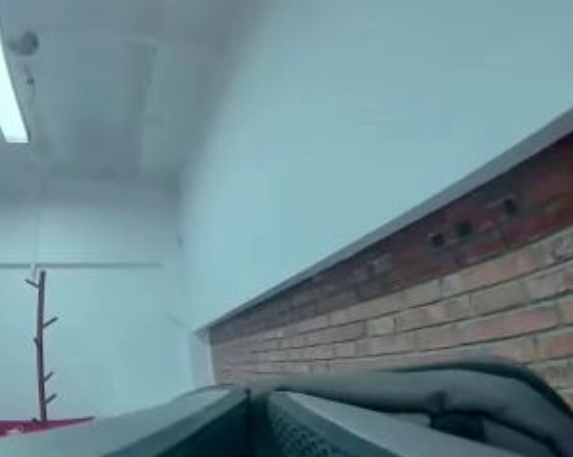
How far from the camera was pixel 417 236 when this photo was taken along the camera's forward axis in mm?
759

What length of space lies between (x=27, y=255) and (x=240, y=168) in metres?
2.27

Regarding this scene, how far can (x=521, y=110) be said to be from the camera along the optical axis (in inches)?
16.35

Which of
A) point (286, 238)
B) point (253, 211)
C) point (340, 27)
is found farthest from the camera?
point (253, 211)

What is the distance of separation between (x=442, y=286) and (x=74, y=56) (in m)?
2.62

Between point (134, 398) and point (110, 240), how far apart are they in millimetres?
1507

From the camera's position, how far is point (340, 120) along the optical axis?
828mm

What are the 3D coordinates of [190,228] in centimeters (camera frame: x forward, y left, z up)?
(251.4, 85.3, 0.8)

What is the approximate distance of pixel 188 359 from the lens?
7.952 feet

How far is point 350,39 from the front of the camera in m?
0.79

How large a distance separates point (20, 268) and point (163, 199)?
1579mm

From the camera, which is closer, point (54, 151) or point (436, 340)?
point (436, 340)

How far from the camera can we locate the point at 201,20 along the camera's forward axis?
1632 mm

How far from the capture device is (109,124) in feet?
7.84

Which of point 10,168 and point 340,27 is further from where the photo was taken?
point 10,168

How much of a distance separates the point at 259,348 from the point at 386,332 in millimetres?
946

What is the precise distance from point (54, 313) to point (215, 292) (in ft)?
5.39

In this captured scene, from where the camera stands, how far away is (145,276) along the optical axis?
8.611ft

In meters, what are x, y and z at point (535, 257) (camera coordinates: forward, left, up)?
(0.496, -0.499, -0.047)

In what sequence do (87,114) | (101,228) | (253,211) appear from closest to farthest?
(253,211)
(87,114)
(101,228)

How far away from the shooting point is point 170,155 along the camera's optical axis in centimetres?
274.8

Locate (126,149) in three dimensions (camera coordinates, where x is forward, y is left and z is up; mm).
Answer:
(2717, 1613, 834)

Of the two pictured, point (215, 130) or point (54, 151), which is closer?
point (215, 130)
